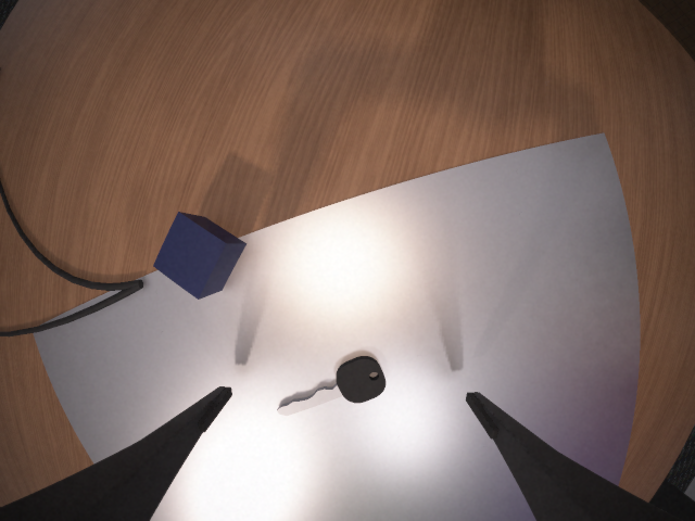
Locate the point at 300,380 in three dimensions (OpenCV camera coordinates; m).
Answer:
(-0.020, 0.052, 0.123)

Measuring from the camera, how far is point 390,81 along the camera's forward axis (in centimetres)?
11.8

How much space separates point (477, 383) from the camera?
0.410ft

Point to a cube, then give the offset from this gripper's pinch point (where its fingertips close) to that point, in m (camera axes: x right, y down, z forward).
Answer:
(199, 255), offset (-0.052, -0.058, -0.016)

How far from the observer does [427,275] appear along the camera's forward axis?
122mm

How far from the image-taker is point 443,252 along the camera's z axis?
4.79 inches

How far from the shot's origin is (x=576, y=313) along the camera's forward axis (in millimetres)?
124

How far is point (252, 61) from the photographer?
0.116 metres

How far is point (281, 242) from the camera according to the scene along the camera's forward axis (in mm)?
120

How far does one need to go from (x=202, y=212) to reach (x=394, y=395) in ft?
0.382

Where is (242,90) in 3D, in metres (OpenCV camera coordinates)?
(-0.048, -0.077, 0.117)

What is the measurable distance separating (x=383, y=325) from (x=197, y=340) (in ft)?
0.273

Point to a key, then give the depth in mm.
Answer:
[345,386], 120 mm

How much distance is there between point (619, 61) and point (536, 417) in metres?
0.244

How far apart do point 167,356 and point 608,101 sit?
287 millimetres

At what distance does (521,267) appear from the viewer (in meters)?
0.123
